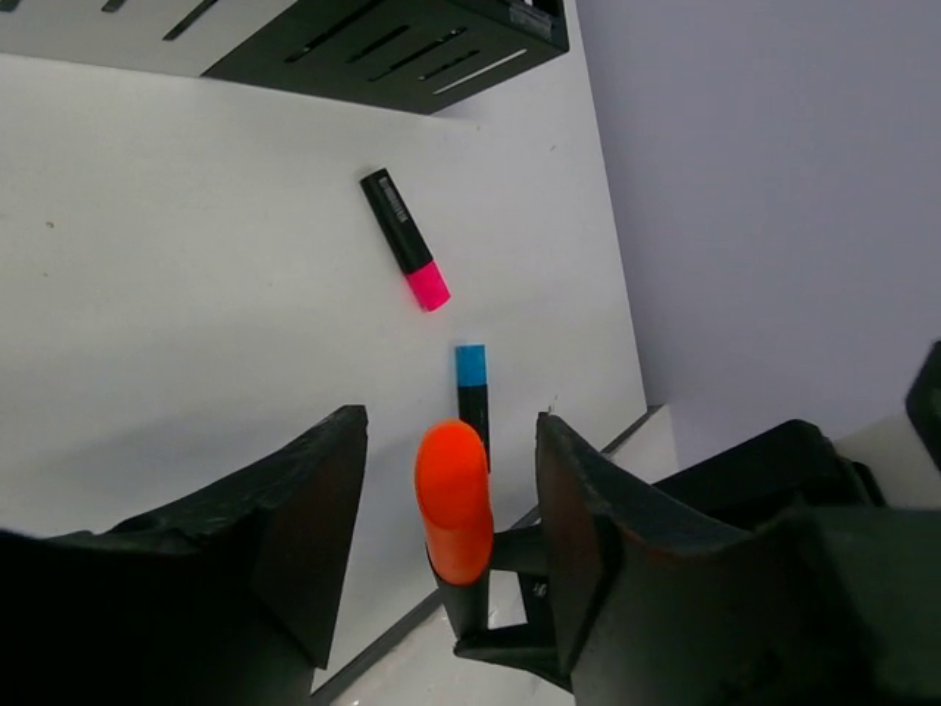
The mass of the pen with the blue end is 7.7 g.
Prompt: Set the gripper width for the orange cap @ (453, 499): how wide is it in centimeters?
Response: I'd put it at 1.7cm.

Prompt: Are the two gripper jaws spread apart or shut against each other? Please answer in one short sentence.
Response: The two gripper jaws are spread apart.

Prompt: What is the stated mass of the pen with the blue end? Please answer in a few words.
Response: 7.7 g

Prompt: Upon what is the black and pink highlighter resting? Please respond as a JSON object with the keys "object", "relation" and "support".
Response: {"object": "black and pink highlighter", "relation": "on", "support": "white surface"}

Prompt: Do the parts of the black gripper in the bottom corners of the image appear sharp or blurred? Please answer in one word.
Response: Blurred

